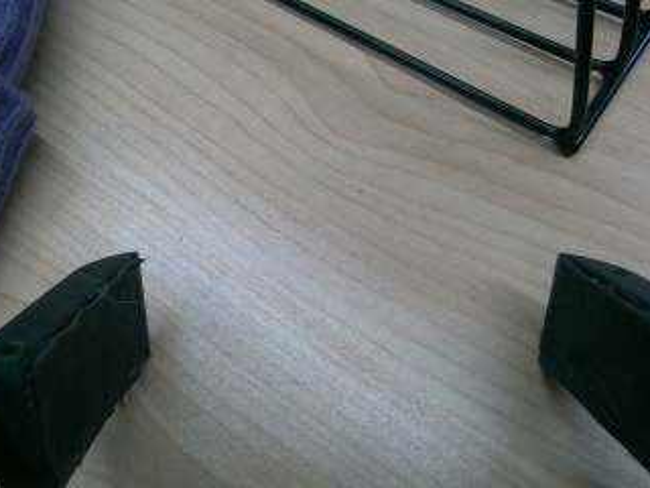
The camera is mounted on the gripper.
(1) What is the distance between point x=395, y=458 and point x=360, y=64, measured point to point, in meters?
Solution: Point x=395, y=458 and point x=360, y=64 are 0.112 meters apart.
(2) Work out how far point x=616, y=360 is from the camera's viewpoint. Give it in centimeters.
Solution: The distance between the lens and point x=616, y=360 is 6.9 centimeters.
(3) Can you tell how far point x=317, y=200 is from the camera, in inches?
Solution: Seen from the camera, point x=317, y=200 lies at a depth of 4.6 inches.
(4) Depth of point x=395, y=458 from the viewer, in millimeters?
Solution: The z-distance from the camera to point x=395, y=458 is 89 millimeters.
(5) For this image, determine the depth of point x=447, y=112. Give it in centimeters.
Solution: The distance between the lens and point x=447, y=112 is 13.2 centimeters.
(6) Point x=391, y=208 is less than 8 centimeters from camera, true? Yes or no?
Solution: No
